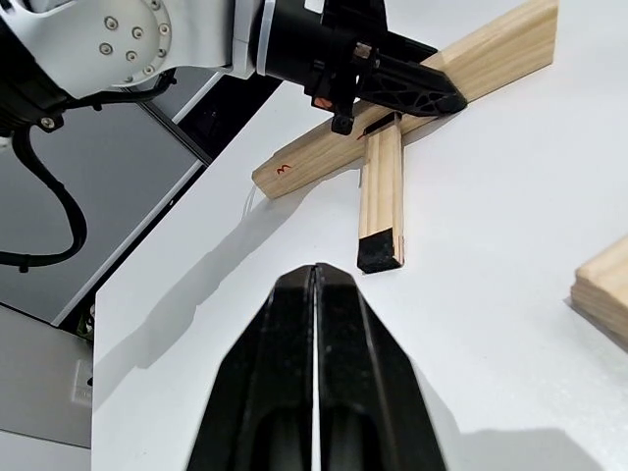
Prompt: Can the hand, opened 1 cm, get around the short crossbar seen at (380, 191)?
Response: no

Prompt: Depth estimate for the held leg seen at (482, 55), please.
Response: It's about 19.2 cm away.

